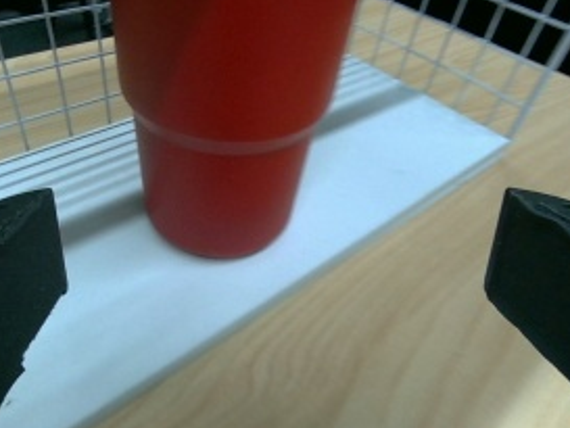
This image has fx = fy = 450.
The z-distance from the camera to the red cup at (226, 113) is 14.4 centimetres.
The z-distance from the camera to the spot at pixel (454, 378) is 20.0 centimetres.
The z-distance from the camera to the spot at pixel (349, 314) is 21.6 centimetres.
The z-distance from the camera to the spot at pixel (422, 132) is 31.4 centimetres.
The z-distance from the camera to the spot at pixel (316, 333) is 20.5 centimetres.
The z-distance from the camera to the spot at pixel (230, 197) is 17.5 centimetres.
